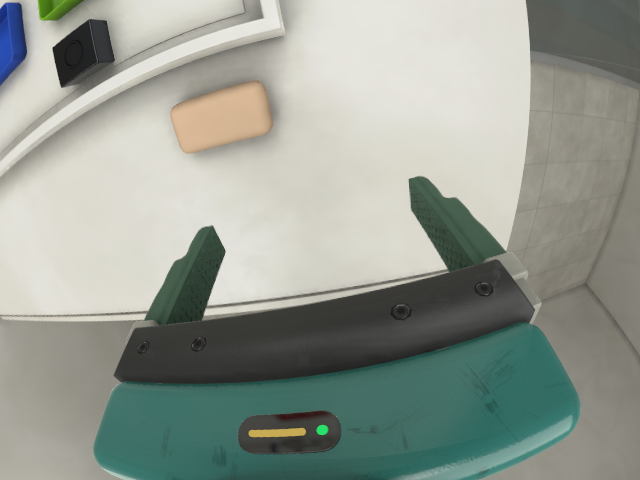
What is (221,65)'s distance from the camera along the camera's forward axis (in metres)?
0.206

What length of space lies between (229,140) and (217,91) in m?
0.045

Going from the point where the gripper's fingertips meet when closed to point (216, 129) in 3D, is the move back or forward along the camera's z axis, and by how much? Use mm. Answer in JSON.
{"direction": "forward", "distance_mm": 62}

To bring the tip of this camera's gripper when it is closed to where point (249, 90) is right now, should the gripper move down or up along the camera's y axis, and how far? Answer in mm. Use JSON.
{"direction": "up", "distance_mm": 108}

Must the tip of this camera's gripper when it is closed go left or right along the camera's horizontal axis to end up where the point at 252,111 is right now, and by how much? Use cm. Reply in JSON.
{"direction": "left", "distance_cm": 5.1}

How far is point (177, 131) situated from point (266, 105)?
0.083 metres

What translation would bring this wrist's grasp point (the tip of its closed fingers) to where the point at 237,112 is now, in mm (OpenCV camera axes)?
(-63, -93, 56)

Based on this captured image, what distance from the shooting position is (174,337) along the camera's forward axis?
6.7 cm

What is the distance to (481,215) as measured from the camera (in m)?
0.309

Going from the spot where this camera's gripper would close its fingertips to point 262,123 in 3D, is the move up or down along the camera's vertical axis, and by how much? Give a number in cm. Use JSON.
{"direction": "up", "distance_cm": 8.4}

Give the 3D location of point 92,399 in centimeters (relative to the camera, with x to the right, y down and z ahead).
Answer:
(-90.5, 63.5, 71.7)

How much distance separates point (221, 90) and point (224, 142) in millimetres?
46

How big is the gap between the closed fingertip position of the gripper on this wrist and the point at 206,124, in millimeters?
139

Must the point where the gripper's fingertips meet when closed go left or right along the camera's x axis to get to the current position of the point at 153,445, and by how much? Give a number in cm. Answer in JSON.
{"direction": "left", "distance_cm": 3.0}

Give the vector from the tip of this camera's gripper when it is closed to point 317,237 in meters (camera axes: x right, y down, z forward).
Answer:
(0.002, 0.010, 0.164)

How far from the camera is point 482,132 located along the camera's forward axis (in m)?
0.250

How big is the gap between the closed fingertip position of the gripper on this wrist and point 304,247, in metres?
0.173

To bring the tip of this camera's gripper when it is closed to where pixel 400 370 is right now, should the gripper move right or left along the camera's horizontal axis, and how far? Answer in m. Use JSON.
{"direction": "right", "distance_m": 0.020}

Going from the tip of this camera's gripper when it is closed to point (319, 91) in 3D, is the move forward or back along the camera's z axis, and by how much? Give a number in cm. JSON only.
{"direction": "forward", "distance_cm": 7.5}

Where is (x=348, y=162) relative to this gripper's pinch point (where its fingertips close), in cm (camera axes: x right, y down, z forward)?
(3.3, -6.4, 11.5)
